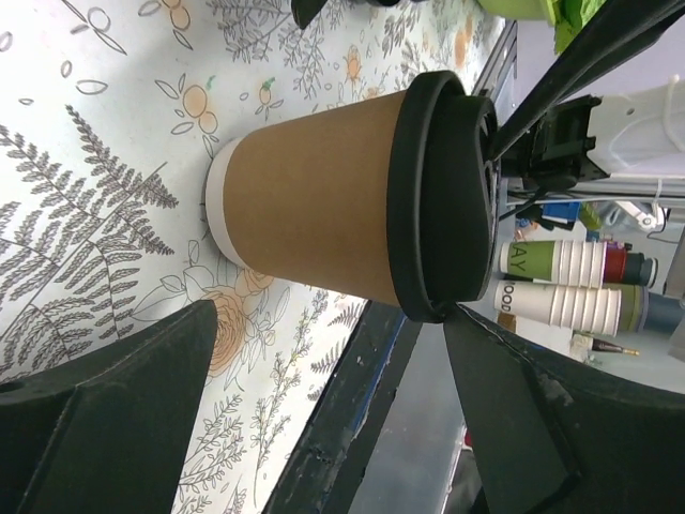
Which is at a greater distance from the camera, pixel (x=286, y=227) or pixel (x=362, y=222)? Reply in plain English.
For pixel (x=286, y=227) versus pixel (x=362, y=222), the deeper object is pixel (x=286, y=227).
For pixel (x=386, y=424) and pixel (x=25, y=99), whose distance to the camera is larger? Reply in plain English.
Looking at pixel (x=386, y=424) and pixel (x=25, y=99), the one further back is pixel (x=386, y=424).
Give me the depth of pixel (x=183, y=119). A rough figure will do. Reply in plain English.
Along the camera's viewing axis, pixel (x=183, y=119) is 161 millimeters out.
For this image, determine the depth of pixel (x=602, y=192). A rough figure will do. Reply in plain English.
Along the camera's viewing axis, pixel (x=602, y=192) is 734 millimeters out.
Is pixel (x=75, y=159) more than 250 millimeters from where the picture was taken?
No.
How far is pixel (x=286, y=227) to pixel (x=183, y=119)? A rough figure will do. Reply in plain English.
distance from pixel (x=286, y=227) to pixel (x=183, y=119) is roughly 61 millimeters
